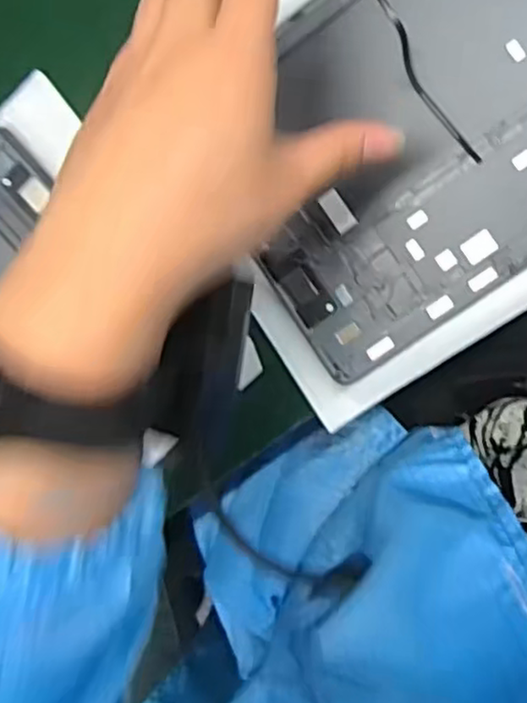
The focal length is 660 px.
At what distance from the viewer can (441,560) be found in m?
0.32

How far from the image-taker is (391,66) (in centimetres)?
29.3

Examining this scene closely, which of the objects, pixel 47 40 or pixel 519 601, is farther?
pixel 47 40

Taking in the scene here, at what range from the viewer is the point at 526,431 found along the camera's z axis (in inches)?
15.39

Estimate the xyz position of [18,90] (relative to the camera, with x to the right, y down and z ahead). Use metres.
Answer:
(-0.128, -0.143, 0.364)

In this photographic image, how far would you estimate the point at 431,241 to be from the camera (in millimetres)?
311

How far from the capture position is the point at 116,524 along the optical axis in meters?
0.25

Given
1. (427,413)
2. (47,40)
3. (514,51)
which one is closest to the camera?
(514,51)

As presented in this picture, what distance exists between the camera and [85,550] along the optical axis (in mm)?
243

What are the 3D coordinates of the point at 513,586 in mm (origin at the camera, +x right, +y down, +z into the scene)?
(108, 96, 288)

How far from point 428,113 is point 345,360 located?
5.12 inches

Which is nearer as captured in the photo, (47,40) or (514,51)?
(514,51)

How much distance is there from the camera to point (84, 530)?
0.24 meters

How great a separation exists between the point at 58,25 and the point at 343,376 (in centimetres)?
25.4

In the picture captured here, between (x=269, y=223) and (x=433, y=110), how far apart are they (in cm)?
12.4

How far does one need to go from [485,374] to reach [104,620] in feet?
0.96

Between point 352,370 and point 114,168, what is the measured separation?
0.564 feet

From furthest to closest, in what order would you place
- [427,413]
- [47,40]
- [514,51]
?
[427,413] → [47,40] → [514,51]

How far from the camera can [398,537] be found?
33.6cm

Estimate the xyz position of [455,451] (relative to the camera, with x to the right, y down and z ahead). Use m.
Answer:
(0.107, 0.052, 0.364)

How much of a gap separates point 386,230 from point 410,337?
5.5 cm

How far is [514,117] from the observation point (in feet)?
0.92

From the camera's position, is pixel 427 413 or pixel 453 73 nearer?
pixel 453 73
